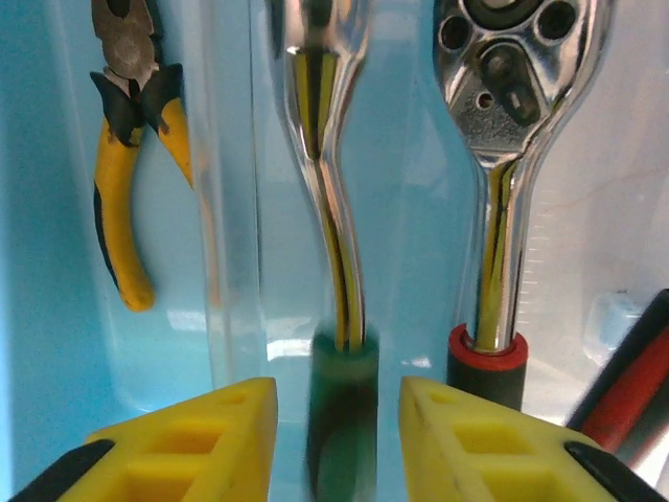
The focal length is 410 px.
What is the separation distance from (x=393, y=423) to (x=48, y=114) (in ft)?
0.663

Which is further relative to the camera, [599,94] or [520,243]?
[599,94]

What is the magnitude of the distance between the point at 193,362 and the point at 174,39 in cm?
14.2

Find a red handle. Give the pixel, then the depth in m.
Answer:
[632, 392], 0.090 m

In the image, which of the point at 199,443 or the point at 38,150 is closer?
the point at 199,443

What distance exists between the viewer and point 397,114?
0.156 meters

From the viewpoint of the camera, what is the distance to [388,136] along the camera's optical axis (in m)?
0.159

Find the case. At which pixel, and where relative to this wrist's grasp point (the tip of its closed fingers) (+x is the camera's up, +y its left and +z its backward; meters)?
(42, 261), offset (0.029, 0.111, -0.060)

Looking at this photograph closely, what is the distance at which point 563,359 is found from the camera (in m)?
0.191

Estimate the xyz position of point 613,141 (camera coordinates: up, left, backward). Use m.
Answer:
(0.042, -0.108, -0.157)

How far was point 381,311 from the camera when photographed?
7.29 inches

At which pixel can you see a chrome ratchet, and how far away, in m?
(503, 136), 0.074 m

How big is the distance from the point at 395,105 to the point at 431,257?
0.211 ft

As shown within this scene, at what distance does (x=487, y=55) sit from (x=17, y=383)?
178 millimetres

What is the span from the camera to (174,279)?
0.605ft

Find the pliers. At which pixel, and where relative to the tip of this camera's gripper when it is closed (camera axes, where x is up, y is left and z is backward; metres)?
(125, 178), offset (0.062, 0.083, -0.068)

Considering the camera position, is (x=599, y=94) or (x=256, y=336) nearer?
(x=599, y=94)

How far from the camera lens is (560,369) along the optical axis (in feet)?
0.635

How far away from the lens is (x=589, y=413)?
96 mm

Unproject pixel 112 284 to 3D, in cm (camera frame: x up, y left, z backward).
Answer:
(-1.5, 10.0, -18.6)

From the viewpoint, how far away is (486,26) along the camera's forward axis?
0.223 ft
